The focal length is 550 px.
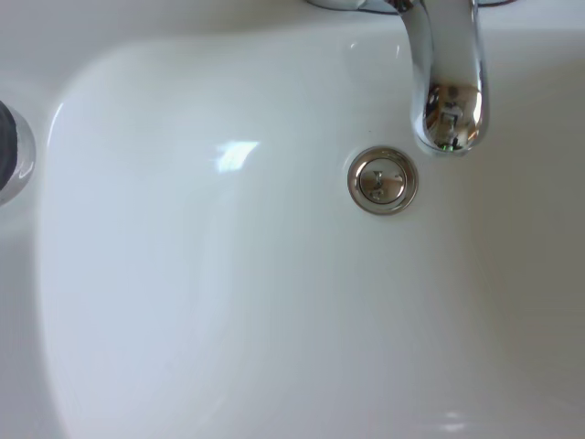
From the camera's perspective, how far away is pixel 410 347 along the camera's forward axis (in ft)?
1.39

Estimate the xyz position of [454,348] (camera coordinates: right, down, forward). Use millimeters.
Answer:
(119, 97, 423)

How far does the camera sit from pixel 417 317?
42.3 cm

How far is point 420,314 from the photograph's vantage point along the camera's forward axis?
16.69 inches

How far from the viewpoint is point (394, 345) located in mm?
423

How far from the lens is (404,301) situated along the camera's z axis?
0.43 m

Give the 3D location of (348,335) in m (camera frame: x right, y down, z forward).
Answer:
(0.038, 0.087, 0.424)

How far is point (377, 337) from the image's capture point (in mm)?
424

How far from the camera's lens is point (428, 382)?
42.1 centimetres

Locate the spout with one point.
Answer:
[448,82]

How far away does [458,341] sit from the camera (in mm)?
423
